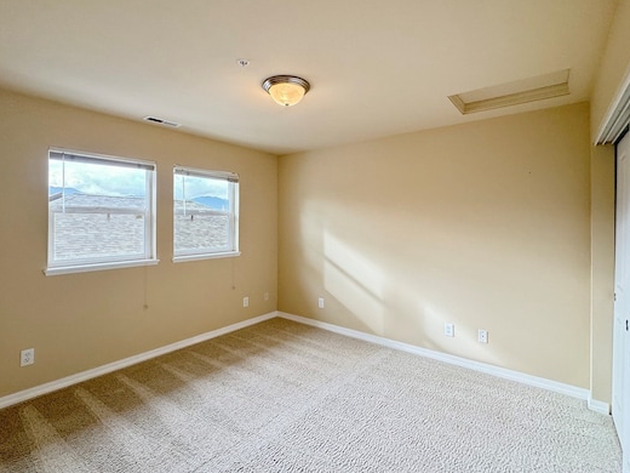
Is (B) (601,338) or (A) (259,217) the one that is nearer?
(B) (601,338)

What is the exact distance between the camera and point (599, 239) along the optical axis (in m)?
2.37

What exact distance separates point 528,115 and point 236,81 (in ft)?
8.25

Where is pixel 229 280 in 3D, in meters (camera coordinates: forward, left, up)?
(4.11, 1.10, -0.56)

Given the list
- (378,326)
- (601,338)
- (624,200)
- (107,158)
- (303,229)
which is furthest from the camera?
(303,229)

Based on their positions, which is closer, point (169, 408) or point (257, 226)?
point (169, 408)

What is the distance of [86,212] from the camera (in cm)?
289

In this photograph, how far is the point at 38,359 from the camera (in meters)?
2.64

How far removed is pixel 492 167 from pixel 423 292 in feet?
4.71

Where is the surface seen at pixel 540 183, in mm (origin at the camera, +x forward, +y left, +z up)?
(2720, -1969, 464)

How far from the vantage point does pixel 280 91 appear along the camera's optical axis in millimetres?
2107

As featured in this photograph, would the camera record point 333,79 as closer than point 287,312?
Yes

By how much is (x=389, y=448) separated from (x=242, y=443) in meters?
0.94

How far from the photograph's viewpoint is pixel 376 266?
378 centimetres

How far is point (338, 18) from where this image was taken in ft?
4.89

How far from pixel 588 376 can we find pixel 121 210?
4.40 m

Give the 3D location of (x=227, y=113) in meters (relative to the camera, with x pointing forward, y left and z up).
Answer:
(2.85, 0.80, 1.13)

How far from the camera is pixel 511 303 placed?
2.93 meters

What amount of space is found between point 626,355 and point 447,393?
127 centimetres

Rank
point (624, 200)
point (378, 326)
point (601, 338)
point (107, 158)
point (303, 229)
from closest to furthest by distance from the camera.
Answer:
point (624, 200) < point (601, 338) < point (107, 158) < point (378, 326) < point (303, 229)

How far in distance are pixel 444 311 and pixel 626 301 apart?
1.57 metres

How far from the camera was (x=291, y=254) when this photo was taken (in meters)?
4.62

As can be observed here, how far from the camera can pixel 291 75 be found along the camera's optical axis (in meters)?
2.07
